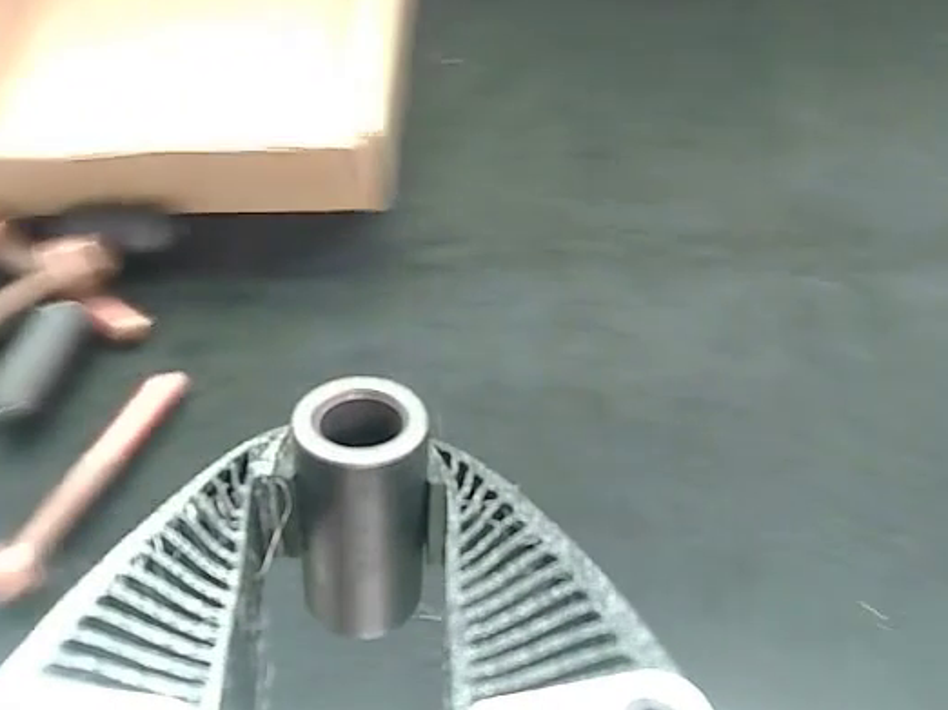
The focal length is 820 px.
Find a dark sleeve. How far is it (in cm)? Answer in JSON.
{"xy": [360, 523], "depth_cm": 11.5}
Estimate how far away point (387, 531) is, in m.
0.117
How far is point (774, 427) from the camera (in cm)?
23.4
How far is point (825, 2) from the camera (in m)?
0.293
